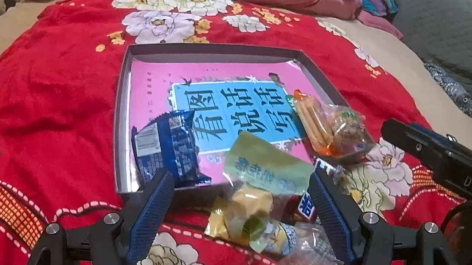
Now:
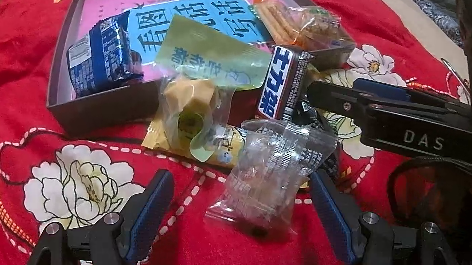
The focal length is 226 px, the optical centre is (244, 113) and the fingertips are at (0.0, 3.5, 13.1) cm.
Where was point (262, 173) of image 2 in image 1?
out of view
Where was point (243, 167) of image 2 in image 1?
[292, 261]
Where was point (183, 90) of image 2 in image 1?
[250, 202]
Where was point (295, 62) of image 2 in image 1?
[331, 174]
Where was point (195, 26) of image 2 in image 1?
[257, 141]
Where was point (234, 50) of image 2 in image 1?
[285, 161]
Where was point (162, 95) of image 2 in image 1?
[230, 201]
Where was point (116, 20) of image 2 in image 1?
[184, 119]
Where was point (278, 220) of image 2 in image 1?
out of view
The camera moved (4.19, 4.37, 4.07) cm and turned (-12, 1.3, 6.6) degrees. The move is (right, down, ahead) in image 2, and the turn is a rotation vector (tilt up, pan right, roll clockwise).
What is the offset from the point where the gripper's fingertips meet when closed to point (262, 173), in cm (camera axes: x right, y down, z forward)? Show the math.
Same point in image 1: out of view, so can't triangulate
Depth ≈ 11.5 cm
Right of the camera = (x - centre x) × depth / focal length = (262 - 244) × 11.5 / 226 = 0.9 cm
Down from the camera = (y - centre y) × depth / focal length = (173 - 113) × 11.5 / 226 = 3.1 cm
From the fingertips = (right, down, depth) - fingertips = (0.9, 3.1, 11.5) - (0.0, 3.5, 13.1) = (0.9, -0.4, -1.6) cm
Between the fingers? yes
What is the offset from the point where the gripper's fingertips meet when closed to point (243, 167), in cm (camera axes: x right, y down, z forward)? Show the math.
Same point in image 1: (292, 261)
Lens distortion: too large to triangulate
Depth ≈ 12.0 cm
Right of the camera = (x - centre x) × depth / focal length = (243 - 244) × 12.0 / 226 = -0.1 cm
Down from the camera = (y - centre y) × depth / focal length = (167 - 113) × 12.0 / 226 = 2.9 cm
From the fingertips = (right, down, depth) - fingertips = (-0.1, 2.9, 12.0) - (0.0, 3.5, 13.1) = (-0.1, -0.6, -1.1) cm
Between the fingers? yes
